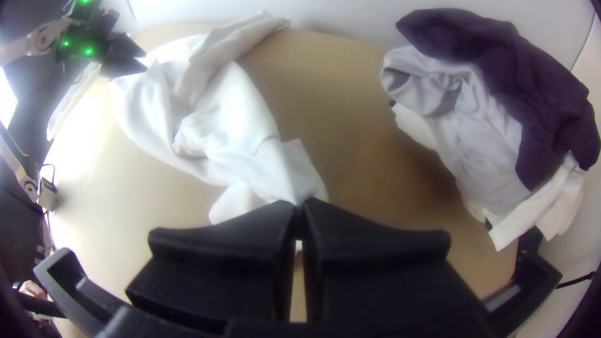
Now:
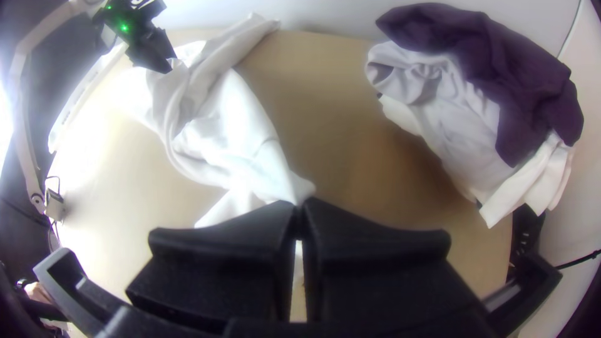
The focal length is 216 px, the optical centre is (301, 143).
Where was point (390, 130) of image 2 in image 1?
[401, 141]
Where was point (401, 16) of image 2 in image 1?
[423, 20]
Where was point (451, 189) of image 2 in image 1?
[460, 207]
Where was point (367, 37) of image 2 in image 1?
[380, 42]
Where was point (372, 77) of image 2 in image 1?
[388, 83]
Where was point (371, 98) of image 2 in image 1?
[382, 105]
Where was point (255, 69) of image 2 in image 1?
[260, 65]
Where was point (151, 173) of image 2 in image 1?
[145, 170]
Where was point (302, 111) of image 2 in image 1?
[308, 114]
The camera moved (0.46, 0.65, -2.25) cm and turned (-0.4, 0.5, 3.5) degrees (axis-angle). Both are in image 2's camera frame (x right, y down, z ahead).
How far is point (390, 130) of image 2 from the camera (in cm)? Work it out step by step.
In image 1: (401, 141)
Lens distortion: too large to triangulate
Depth by eye ≈ 31.2 cm
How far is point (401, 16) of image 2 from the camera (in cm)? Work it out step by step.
In image 1: (423, 20)
Lens distortion: too large to triangulate
Depth by eye ≈ 18.4 cm
